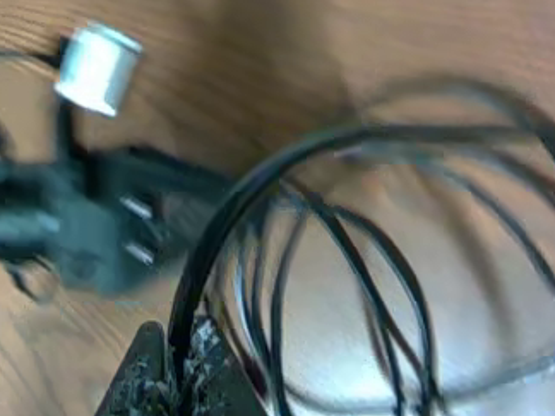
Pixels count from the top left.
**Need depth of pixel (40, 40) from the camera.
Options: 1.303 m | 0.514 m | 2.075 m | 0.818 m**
0.514 m

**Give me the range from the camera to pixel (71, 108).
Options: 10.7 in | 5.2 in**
10.7 in

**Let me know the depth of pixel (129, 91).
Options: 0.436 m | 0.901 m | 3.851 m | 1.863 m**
0.436 m

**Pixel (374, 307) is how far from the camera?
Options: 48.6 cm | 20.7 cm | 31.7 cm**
31.7 cm

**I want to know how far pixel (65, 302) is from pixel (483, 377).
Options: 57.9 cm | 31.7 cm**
31.7 cm

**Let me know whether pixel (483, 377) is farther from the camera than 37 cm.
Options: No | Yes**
No

